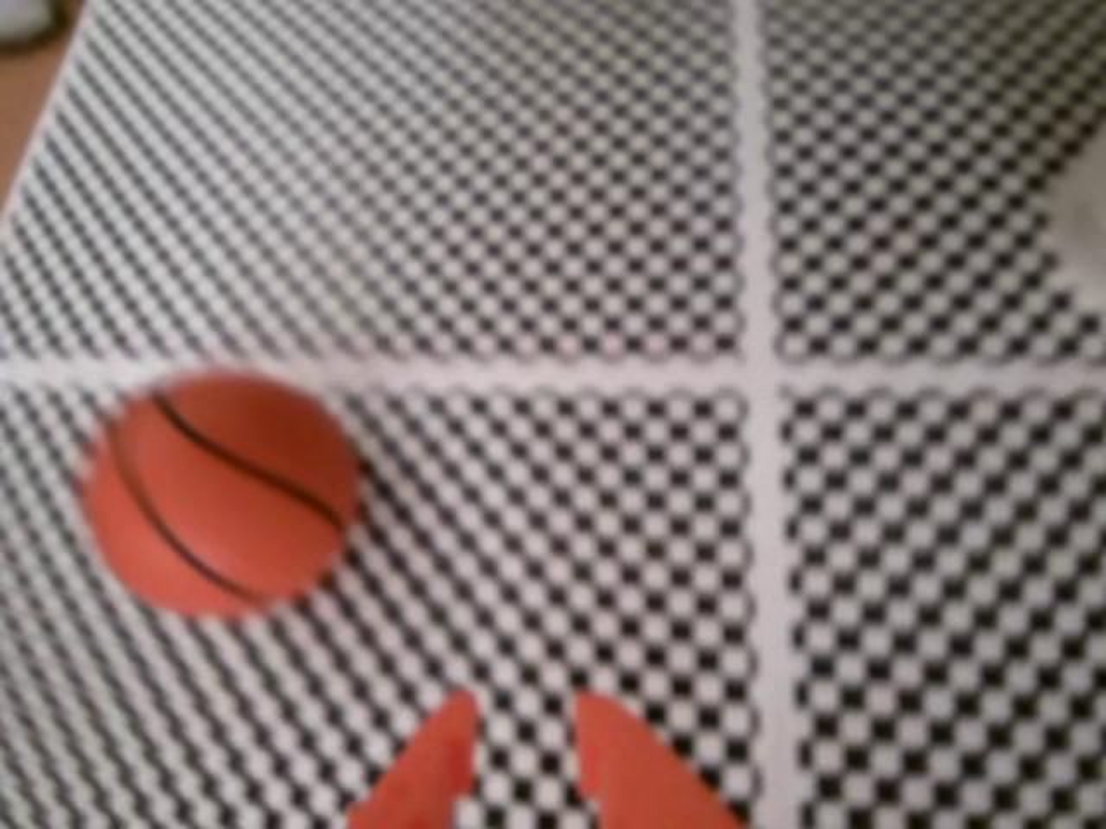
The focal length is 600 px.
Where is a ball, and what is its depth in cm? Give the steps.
Pixel: (220, 491)
Opposite edges: (219, 373), (219, 613)
Span in the image = 613 - 373 = 240 px
Real span ≈ 5.4 cm
Distance = focal length × real span / span in the image = 600 × 5.4 / 240 = 13.5 cm
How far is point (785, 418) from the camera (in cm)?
17.4
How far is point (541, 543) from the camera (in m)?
0.173
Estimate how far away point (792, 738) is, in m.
0.152
